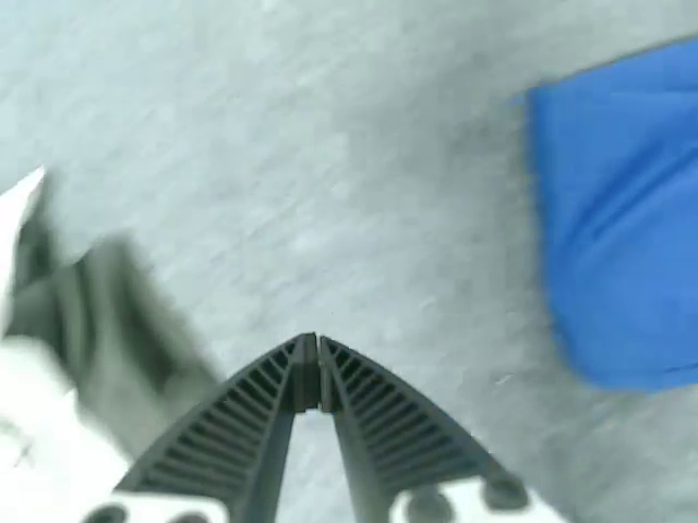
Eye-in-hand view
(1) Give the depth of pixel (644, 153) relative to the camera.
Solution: approx. 23.1 cm
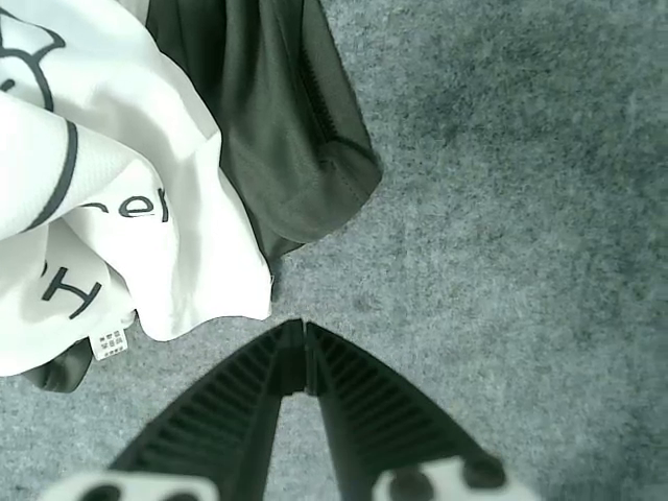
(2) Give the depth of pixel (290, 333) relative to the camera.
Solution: approx. 12.6 cm
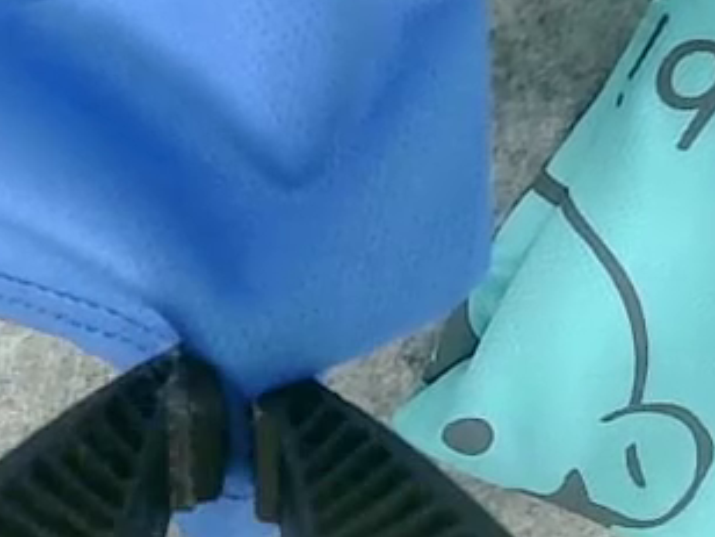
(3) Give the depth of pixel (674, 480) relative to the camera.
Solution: approx. 21.7 cm
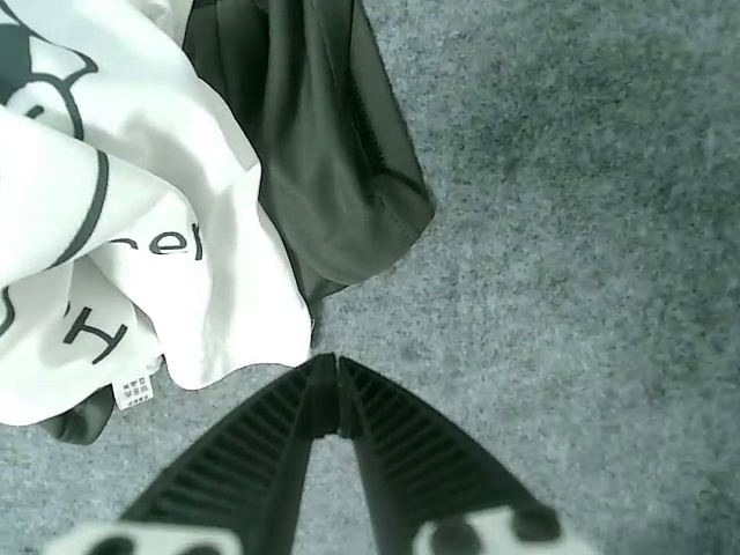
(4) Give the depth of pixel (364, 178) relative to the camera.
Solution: approx. 16.5 cm
